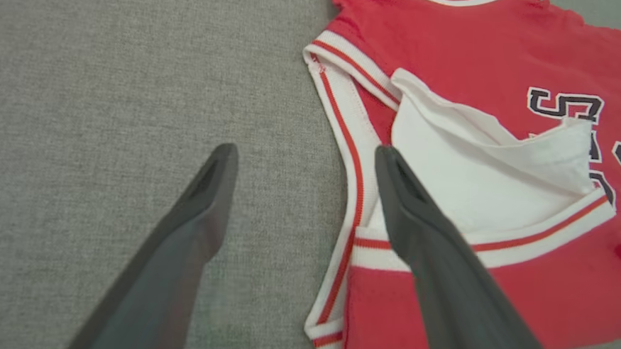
pixel 546,221 z-depth	0.18 m
estimated depth of the garment at 480,56	0.23 m
depth to pixel 363,16	0.20 m
pixel 380,258 z-depth	0.15 m
pixel 481,49 depth (from camera)	0.23 m
camera range to pixel 337,235	0.17 m
pixel 609,59 depth (from camera)	0.27 m
